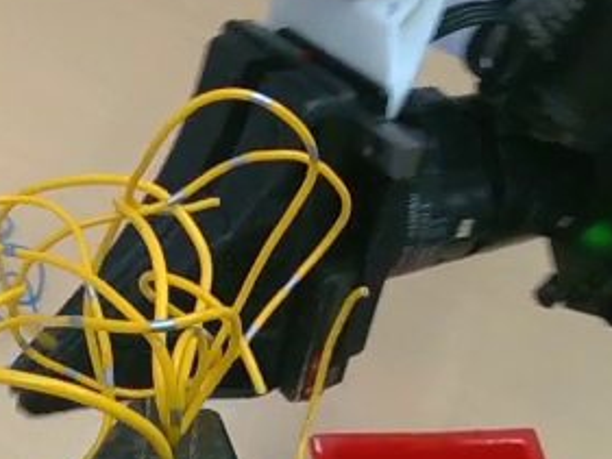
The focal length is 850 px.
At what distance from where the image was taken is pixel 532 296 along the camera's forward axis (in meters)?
0.611

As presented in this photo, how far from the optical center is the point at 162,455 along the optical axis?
111 mm

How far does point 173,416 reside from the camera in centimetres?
13.0

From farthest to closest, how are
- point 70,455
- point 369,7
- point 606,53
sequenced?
point 70,455, point 606,53, point 369,7

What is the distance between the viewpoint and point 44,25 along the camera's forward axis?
0.673 meters

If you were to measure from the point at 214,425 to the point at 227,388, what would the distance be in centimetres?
13.6

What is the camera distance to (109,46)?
675 millimetres

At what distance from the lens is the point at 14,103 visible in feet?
2.000

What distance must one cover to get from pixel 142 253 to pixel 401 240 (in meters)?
0.077

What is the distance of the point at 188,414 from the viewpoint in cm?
13.1

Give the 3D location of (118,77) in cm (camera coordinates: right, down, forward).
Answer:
(-14.3, -11.5, 65.3)

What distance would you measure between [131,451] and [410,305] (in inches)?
18.71

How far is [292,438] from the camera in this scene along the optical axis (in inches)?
19.27

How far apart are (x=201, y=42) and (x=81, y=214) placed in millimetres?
213

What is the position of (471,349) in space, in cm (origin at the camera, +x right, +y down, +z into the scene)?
(10.7, 7.9, 56.6)

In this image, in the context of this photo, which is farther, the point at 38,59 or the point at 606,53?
the point at 38,59

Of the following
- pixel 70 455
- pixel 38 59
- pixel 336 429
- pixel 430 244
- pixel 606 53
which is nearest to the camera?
pixel 606 53

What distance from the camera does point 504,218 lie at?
0.296 m

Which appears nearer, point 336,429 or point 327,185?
point 327,185

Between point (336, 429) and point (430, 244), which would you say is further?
point (336, 429)

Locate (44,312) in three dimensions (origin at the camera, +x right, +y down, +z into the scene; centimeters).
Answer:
(-15.8, 5.0, 50.1)

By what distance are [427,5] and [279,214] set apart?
0.067 meters

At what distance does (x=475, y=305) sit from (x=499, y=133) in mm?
318
